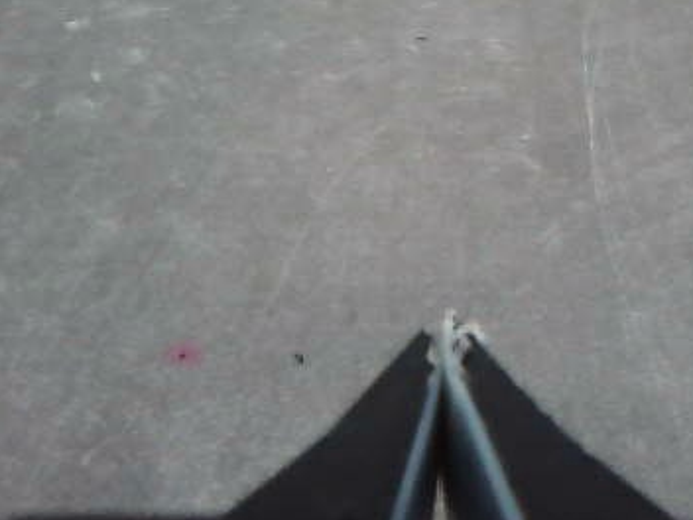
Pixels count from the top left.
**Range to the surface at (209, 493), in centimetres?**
around 26.1 centimetres

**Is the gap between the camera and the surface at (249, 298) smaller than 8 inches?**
no

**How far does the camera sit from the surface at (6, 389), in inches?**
around 11.5 inches

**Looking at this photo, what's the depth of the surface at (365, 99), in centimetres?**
around 43.7 centimetres

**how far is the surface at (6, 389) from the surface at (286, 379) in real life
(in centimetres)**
around 8.4 centimetres

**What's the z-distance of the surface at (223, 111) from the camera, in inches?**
around 16.8 inches

